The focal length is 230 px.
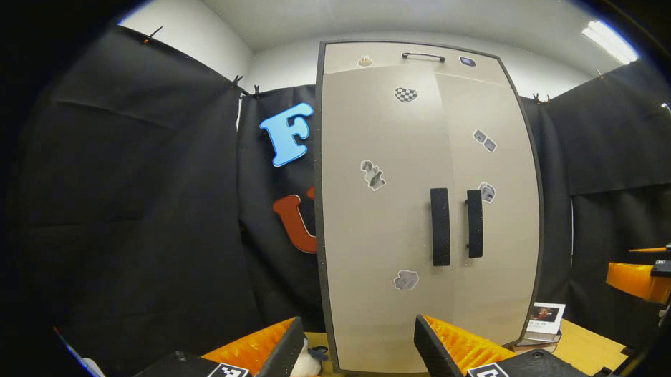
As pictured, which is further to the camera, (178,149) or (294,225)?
(294,225)

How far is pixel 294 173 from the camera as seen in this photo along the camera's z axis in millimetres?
1089

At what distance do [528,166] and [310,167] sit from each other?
34.88 inches

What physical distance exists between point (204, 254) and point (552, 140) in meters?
1.74

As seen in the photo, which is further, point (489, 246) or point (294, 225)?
point (294, 225)

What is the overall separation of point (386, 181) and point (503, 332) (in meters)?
0.52

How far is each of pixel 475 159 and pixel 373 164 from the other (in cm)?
19.7

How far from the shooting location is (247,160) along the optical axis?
1.09m

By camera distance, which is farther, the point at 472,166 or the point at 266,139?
the point at 266,139

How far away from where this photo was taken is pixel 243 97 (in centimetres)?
111.7

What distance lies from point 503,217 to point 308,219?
0.84 meters

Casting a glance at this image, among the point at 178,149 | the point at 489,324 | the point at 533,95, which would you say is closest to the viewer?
the point at 489,324

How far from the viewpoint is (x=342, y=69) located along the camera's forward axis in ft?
1.59

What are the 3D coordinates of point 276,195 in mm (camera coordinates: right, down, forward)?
(-283, 33, 1090)

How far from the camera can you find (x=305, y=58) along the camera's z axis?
1.49 m

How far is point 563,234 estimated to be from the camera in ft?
2.41

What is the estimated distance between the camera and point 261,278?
105.5cm

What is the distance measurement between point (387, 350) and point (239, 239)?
847 millimetres

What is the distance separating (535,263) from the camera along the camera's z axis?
1.174ft

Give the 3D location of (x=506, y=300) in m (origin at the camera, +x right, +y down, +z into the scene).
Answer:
(0.382, 0.275, 0.355)

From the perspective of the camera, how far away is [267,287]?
105.2cm

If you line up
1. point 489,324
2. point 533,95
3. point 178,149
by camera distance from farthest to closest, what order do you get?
point 533,95 → point 178,149 → point 489,324

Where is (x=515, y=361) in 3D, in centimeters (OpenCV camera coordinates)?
(6.7, 7.3, 4.1)
